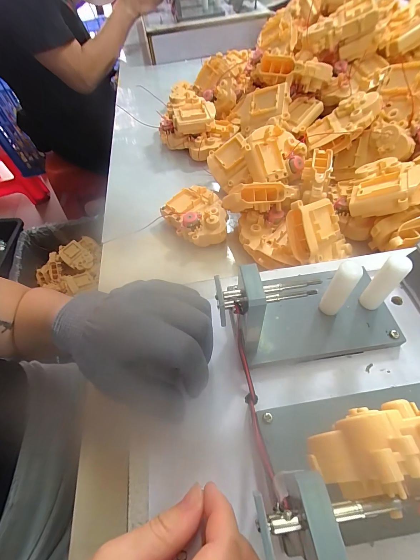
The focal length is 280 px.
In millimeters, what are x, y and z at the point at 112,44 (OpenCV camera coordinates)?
(-258, -624, 732)

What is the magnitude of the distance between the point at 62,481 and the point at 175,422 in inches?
9.85

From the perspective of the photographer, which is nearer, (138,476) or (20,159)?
(138,476)

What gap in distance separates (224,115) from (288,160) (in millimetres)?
199

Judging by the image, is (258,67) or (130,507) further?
(258,67)

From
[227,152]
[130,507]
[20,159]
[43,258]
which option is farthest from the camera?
[20,159]

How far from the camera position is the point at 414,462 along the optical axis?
10.1 centimetres

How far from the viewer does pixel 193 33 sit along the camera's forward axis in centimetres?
67.7

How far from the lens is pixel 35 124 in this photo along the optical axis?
33.95 inches

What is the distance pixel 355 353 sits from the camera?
20.6cm

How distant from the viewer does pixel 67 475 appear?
0.333m

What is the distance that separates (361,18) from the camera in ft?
1.239

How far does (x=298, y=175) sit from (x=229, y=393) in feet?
0.983

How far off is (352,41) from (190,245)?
364 mm

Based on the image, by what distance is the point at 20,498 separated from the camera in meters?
0.304

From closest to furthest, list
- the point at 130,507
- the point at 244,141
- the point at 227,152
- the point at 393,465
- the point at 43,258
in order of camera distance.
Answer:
the point at 393,465 → the point at 130,507 → the point at 244,141 → the point at 227,152 → the point at 43,258

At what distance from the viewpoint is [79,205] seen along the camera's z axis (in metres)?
1.022

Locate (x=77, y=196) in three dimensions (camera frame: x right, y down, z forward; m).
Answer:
(-0.483, -0.302, 1.003)

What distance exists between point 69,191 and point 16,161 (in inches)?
22.88

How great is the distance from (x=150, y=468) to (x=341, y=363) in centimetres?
15.0

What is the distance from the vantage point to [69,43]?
0.687m

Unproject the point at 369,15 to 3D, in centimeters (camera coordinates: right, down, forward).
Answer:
(21.0, -34.8, 36.3)

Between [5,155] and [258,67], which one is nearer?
[258,67]
